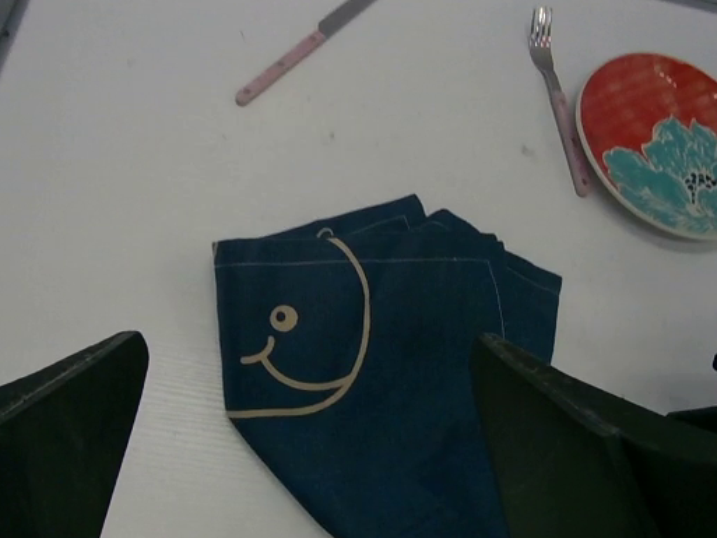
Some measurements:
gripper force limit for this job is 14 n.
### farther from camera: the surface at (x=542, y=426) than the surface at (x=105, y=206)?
nope

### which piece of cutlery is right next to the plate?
the fork

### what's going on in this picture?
a gripper is over a white table with a folded dark blue cloth, a knife, a fork and a red plate with a flower on it.

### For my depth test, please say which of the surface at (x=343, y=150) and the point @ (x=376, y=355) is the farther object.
the surface at (x=343, y=150)

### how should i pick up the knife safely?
grip it by the pink handle and keep clear of the blade.

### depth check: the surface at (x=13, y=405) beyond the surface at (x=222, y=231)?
nope

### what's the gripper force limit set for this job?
the gripper force limit is 14 n.

